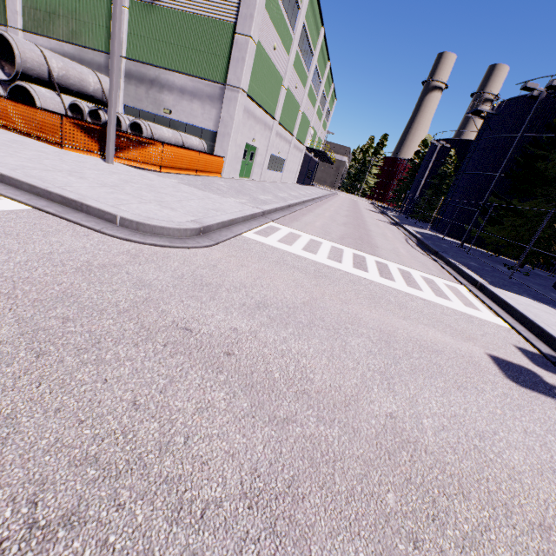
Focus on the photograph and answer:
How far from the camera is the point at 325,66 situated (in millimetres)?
34344

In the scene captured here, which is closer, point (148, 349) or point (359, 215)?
point (148, 349)

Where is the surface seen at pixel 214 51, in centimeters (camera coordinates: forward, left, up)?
(1608, 369, 1309)

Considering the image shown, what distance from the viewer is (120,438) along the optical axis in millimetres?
1763

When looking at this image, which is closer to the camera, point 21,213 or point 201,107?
point 21,213

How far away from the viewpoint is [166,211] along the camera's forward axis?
605cm

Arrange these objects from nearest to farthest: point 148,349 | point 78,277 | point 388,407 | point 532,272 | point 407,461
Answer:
point 407,461
point 148,349
point 388,407
point 78,277
point 532,272

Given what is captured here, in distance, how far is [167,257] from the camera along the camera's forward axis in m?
4.50

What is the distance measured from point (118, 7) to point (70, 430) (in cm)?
1145

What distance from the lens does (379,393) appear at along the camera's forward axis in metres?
2.86

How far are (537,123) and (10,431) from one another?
3184cm

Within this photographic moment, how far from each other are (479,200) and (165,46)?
88.0 feet

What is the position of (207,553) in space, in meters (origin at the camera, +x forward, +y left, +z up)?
(1.38, 0.35, -1.37)

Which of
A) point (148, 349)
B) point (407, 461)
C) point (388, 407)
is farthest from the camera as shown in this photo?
point (388, 407)

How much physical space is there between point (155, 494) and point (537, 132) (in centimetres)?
3108

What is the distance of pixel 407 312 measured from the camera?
5.25 meters

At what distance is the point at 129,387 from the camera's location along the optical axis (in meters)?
2.11

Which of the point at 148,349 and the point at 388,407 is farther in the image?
the point at 388,407

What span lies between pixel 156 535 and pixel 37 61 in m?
19.4

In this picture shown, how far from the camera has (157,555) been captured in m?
1.33

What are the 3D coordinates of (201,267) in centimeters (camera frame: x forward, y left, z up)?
(454, 124, 18)

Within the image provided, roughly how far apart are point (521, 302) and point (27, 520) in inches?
398

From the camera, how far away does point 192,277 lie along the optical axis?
4098 millimetres
